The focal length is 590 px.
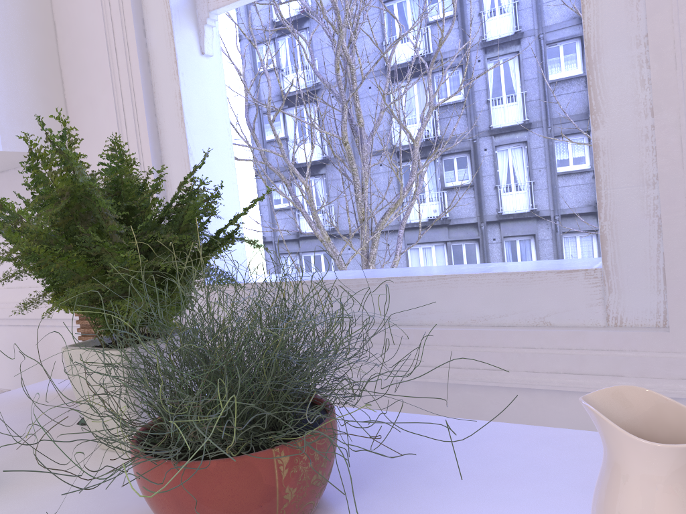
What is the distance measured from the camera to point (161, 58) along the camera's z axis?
1.63 meters

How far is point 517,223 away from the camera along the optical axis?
176 inches

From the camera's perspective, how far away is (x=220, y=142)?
5.64ft

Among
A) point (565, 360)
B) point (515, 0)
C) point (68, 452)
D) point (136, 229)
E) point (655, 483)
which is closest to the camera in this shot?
point (655, 483)

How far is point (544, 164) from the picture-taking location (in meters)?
4.31

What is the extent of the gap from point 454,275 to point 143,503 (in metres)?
0.74

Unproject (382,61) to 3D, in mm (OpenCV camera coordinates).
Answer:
(324, -1619, 4910)

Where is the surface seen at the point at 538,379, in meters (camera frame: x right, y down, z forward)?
(0.37, 0.23, 1.12)

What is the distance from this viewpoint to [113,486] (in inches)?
31.9

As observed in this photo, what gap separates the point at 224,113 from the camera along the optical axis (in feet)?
5.72

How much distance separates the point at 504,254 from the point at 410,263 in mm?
806

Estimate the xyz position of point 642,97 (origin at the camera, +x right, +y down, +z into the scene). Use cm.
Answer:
(51, -27, 102)

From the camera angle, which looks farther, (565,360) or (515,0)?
(515,0)

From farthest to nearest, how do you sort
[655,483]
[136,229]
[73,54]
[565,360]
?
[73,54] > [565,360] > [136,229] > [655,483]

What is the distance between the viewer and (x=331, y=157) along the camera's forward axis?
5.28 meters

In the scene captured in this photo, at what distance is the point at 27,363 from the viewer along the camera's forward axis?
2115 millimetres

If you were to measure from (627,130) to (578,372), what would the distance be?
441mm

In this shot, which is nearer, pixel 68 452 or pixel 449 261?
pixel 68 452

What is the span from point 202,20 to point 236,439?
1.40 m

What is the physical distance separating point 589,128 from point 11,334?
3.71 metres

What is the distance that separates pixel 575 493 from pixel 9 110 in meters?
1.71

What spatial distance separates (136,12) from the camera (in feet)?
5.35

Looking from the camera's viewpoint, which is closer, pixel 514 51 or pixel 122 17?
pixel 122 17
